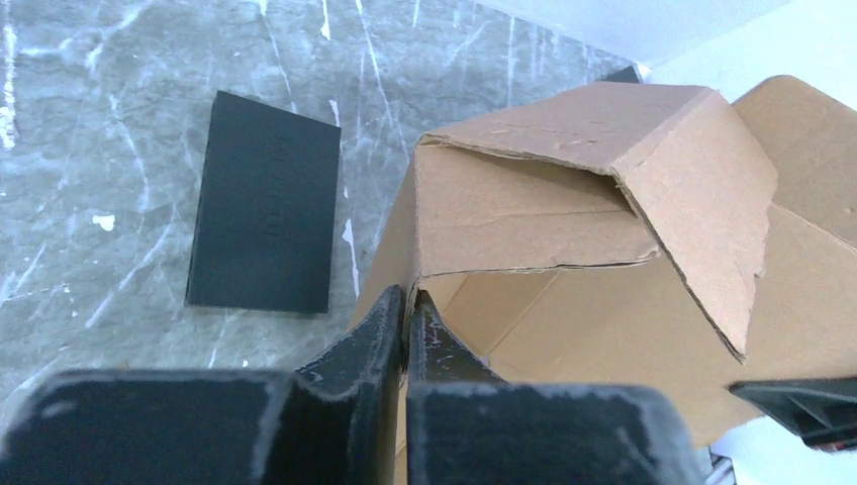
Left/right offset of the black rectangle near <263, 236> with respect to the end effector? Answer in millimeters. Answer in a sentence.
The side-to-side move that centers the gripper on the black rectangle near <263, 236> is 117 mm to the left.
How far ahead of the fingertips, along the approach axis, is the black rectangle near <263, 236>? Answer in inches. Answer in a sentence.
Along the gripper's pointing direction, the black rectangle near <263, 236> lies ahead of the fingertips by 5.0 in.
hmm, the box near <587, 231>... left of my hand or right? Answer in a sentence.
To line up with the box near <587, 231>, the gripper must shift right.
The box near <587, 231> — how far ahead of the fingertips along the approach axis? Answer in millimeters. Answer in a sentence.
Ignoring sideways offset, the box near <587, 231> is ahead of the fingertips along the gripper's pointing direction by 9 mm.
